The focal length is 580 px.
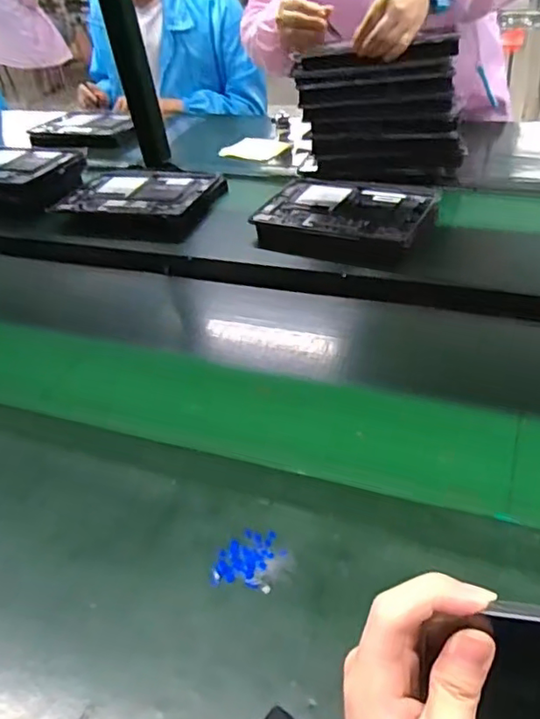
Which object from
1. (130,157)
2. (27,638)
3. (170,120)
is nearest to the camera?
(27,638)

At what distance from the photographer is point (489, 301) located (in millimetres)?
1042

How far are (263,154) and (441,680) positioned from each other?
1124mm

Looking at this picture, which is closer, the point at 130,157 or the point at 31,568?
the point at 31,568

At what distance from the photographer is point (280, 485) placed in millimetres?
521

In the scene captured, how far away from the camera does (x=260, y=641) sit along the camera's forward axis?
1.397ft

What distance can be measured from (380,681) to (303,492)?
0.28 meters

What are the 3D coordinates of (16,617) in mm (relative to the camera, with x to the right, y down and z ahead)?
(-200, 207, 467)

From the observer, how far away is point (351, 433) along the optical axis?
571mm

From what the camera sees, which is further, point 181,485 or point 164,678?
point 181,485

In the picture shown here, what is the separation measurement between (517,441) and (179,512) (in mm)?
316

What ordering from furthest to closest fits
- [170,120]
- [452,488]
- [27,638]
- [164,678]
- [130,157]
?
[170,120] → [130,157] → [452,488] → [27,638] → [164,678]

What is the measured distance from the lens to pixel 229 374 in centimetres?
64.5

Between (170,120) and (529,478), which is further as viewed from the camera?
(170,120)

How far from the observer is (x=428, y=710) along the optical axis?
24.4cm

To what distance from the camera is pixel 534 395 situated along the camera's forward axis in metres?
1.05

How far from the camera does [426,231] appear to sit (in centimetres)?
88.3

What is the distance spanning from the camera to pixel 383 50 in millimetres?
858

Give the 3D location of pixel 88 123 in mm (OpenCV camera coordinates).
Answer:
(-434, -569, 1449)

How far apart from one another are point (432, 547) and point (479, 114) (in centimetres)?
98.7

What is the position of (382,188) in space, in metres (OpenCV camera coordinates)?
(0.186, -0.275, 0.938)

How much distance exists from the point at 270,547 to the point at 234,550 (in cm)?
3.0

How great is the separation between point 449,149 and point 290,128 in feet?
1.27
